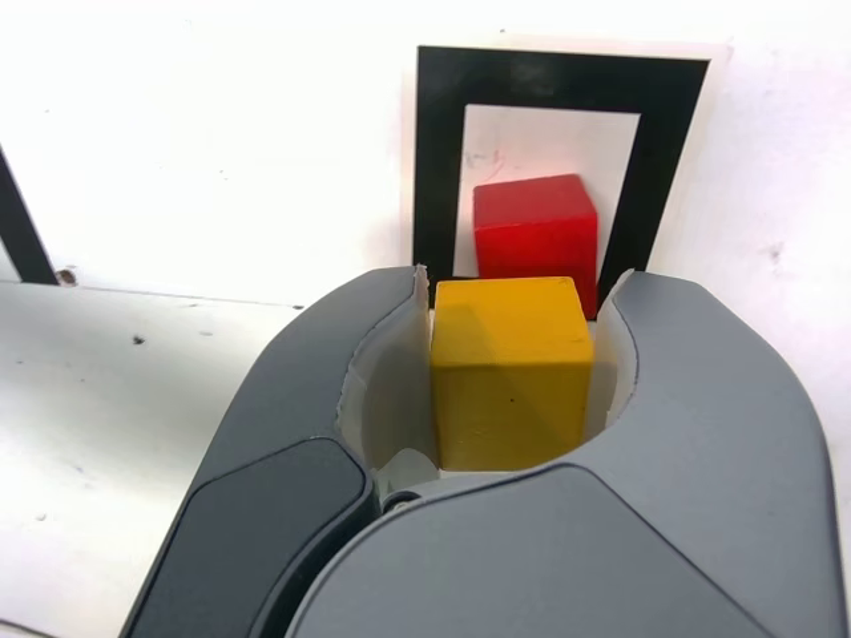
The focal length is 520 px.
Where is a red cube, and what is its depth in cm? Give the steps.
Position in the image: (533, 225)
Opposite edges: (476, 246), (596, 246)
Span in the image = 596 − 476 = 120 px
Physical span ≈ 3.9 cm
Depth = focal length × physical span ÷ span in the image = 520 × 3.9 ÷ 120 = 16.9 cm
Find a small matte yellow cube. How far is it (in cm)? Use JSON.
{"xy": [480, 398], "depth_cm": 13.1}
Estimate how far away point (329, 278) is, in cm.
23.0
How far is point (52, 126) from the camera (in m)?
0.203
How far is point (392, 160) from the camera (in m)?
0.198
